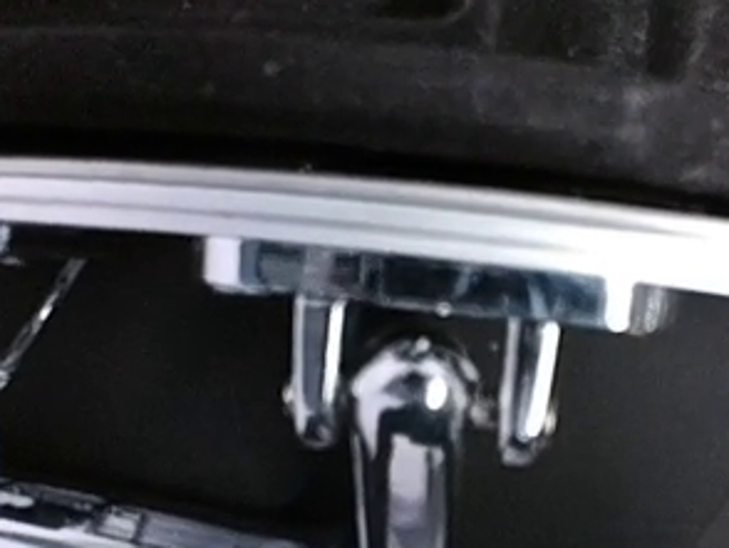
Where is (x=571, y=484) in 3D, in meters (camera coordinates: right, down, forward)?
(0.021, 0.022, 0.084)

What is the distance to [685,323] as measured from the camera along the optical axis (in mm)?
82

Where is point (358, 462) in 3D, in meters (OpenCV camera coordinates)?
(-0.001, 0.014, 0.064)

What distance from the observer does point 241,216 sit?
5.7 cm

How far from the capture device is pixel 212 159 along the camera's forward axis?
0.06 metres

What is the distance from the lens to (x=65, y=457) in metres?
0.09

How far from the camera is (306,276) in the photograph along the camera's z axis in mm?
57

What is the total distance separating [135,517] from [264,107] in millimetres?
53

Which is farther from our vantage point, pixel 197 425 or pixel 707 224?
pixel 197 425

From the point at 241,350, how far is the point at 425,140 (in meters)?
0.04

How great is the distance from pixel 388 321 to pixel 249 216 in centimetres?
1.3

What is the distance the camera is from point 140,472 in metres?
0.09

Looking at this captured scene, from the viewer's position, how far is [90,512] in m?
0.08

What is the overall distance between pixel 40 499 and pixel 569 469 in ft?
0.18

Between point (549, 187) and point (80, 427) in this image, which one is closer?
point (549, 187)

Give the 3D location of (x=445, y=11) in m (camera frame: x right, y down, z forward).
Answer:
(0.006, -0.022, 0.069)

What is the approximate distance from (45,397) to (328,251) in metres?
0.05

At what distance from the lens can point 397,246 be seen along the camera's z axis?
0.06 m

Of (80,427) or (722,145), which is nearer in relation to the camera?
(722,145)

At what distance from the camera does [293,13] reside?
0.275 feet
